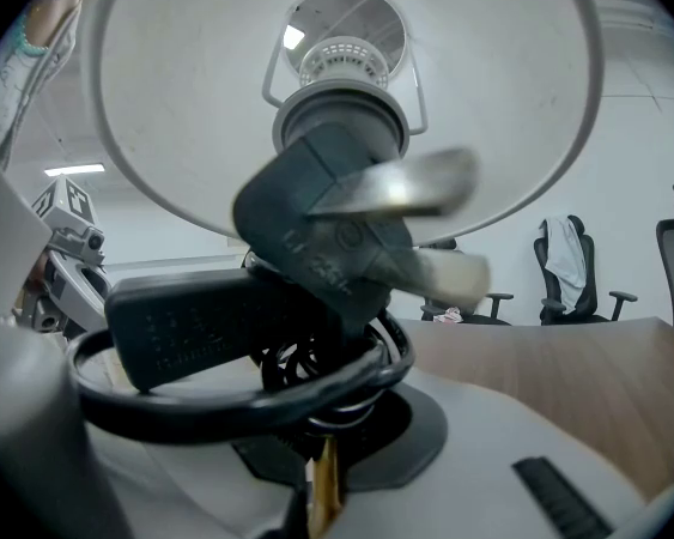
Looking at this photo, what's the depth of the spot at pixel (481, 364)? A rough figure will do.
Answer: 25 centimetres from the camera.
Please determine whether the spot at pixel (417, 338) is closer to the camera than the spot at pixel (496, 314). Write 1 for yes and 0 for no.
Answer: 1
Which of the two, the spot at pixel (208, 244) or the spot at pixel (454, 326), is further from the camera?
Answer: That would be the spot at pixel (208, 244).
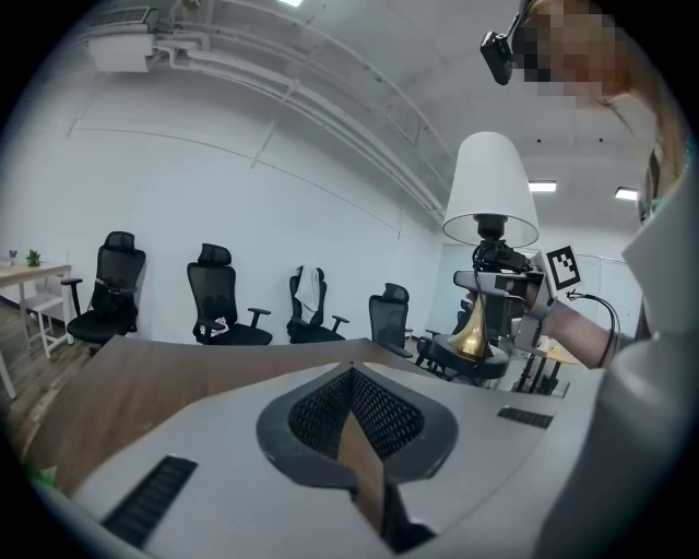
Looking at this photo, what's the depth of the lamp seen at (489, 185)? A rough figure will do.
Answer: 16 centimetres from the camera.
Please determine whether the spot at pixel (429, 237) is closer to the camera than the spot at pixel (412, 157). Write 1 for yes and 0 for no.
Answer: 0
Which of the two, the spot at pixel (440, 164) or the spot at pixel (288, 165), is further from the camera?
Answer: That would be the spot at pixel (440, 164).
